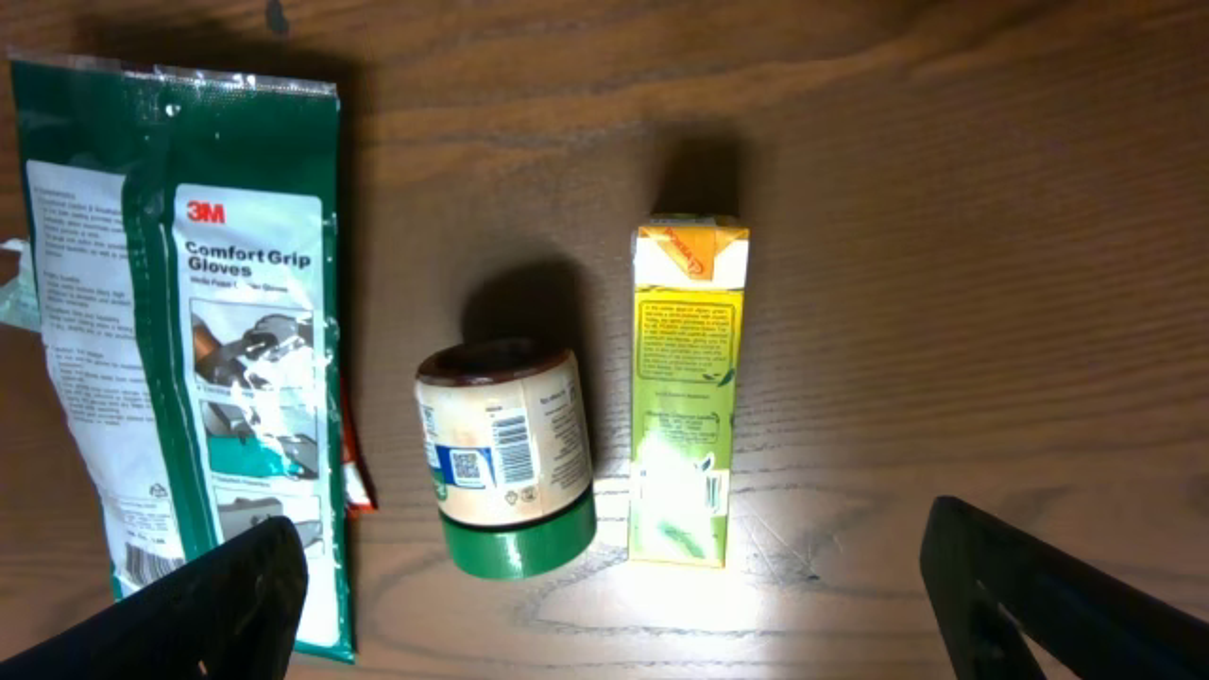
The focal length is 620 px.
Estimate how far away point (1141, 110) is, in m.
0.225
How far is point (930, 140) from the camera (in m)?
0.238
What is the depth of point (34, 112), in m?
0.248
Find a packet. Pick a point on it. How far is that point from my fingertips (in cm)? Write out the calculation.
Where the fingertips would meet: at (597, 562), depth ≈ 9.5 cm
Packet: at (178, 159), depth ≈ 24.5 cm
Forward = object depth - fingertip depth = 24.5 - 9.5 = 15.0 cm
Right of the fingertips ≈ -17.0 cm
Down from the fingertips ≈ -10.7 cm
Distance = √(forward² + right² + down²) = √(15.0² + (-17.0)² + (-10.7)²) = 25.1 cm
